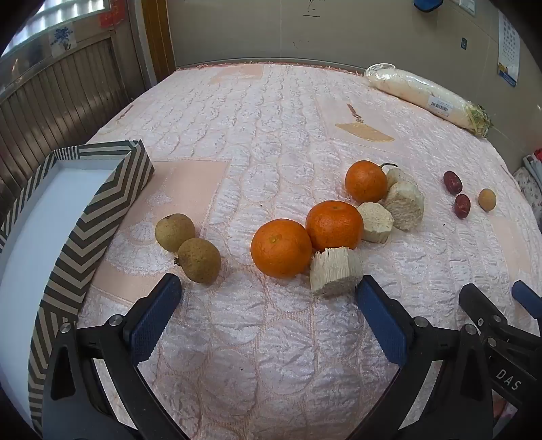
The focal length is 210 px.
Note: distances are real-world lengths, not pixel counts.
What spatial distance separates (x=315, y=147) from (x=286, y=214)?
88 millimetres

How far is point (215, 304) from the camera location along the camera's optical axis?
0.348ft

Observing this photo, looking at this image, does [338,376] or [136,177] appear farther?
[136,177]

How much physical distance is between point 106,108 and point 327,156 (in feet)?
1.886

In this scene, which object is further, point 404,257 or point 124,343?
point 404,257

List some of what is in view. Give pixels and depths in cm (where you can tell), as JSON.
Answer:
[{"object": "striped box", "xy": [111, 189], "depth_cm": 12.0}, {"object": "slatted radiator cover", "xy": [50, 98]}]

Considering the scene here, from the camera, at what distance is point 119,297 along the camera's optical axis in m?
0.104

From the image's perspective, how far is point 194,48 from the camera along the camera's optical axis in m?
0.494

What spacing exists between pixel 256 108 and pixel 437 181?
0.235 metres

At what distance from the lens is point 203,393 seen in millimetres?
76

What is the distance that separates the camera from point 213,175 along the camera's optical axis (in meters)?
0.165

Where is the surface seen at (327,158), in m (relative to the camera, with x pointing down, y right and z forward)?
(-0.058, 0.054, 0.179)

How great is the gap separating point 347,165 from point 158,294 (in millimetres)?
176

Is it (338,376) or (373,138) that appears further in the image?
(373,138)

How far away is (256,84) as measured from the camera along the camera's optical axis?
30.5cm

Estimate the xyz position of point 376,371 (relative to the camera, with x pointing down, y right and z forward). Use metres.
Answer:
(0.082, 0.059, 0.080)

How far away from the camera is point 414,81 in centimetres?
25.9

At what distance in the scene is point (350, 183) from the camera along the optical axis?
5.46 inches
